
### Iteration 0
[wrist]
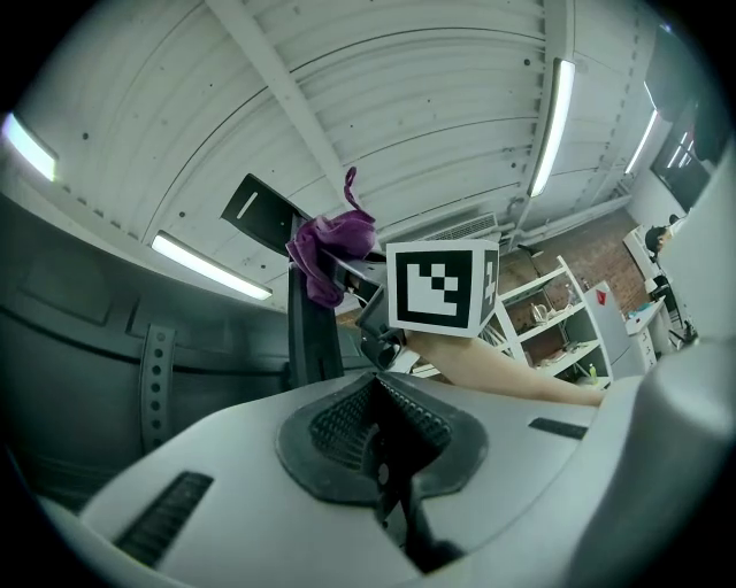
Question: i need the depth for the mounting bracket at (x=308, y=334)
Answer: roughly 0.182 metres


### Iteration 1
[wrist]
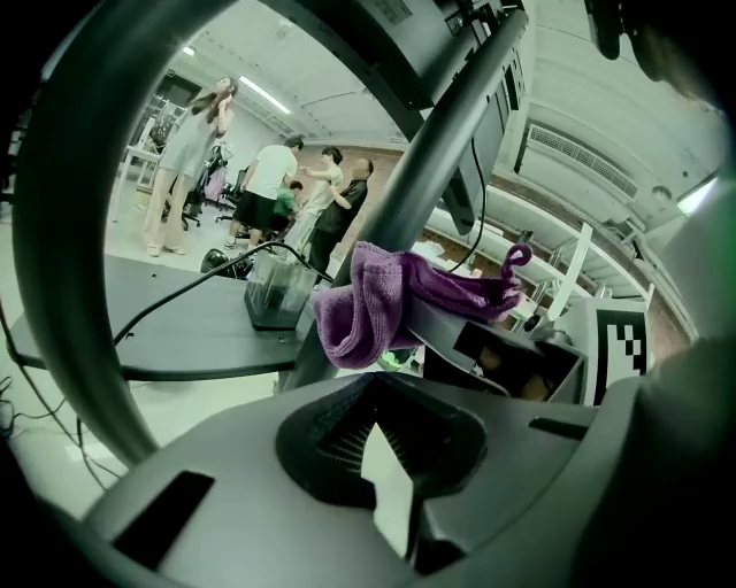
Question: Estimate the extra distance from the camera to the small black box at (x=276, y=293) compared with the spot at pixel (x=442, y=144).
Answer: roughly 0.110 metres

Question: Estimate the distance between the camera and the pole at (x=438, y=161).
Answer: roughly 0.130 metres

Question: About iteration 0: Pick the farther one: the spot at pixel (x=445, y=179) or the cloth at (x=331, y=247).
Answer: the spot at pixel (x=445, y=179)

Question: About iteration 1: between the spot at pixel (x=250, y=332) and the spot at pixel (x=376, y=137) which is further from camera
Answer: the spot at pixel (x=376, y=137)

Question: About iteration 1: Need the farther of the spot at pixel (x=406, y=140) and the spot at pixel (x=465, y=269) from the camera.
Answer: the spot at pixel (x=406, y=140)

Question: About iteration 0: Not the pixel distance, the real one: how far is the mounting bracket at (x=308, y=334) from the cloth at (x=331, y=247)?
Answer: roughly 0.099 metres

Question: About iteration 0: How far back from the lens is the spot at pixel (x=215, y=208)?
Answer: roughly 1.083 metres

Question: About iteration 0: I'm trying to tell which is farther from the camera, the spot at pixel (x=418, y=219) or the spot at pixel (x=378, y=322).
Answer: the spot at pixel (x=418, y=219)

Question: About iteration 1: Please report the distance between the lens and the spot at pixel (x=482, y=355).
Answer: roughly 0.092 metres

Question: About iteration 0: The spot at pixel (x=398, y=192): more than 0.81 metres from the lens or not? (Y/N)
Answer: Y

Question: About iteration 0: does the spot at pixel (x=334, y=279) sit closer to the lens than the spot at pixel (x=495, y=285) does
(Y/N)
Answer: N

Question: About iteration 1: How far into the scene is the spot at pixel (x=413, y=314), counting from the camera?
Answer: roughly 0.120 metres

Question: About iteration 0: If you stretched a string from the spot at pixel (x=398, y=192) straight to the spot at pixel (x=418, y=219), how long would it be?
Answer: roughly 0.386 metres

